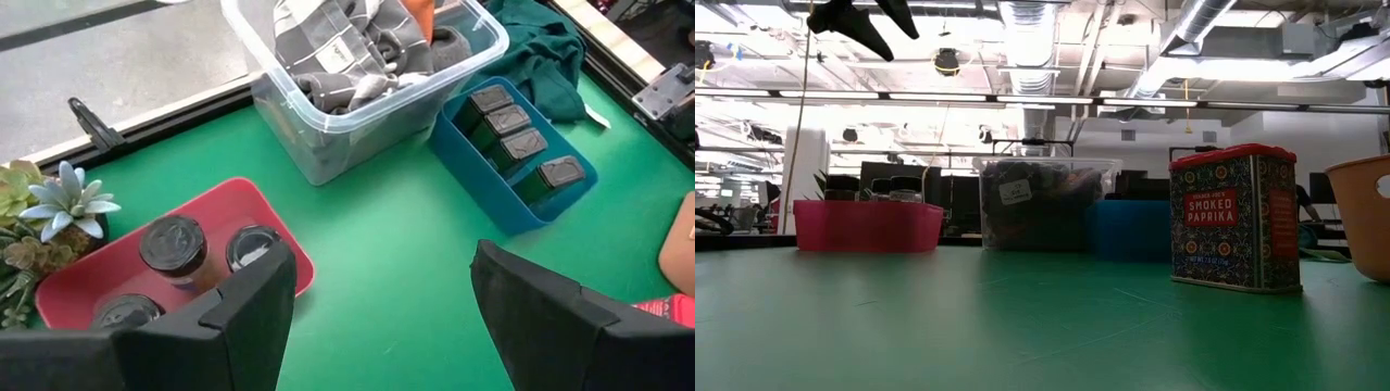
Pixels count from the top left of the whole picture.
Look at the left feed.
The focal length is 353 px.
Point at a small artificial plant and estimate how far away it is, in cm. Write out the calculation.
Pixel: (54, 206)
Edge pixels: (45, 182), (96, 238)
Apparent span = √((96 - 45)² + (238 - 182)²) = 76 px
Real span ≈ 5.5 cm
Depth = focal length · real span / apparent span = 353 · 5.5 / 76 = 25.5 cm
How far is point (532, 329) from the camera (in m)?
0.076
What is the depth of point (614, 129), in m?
0.567
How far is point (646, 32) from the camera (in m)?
2.029
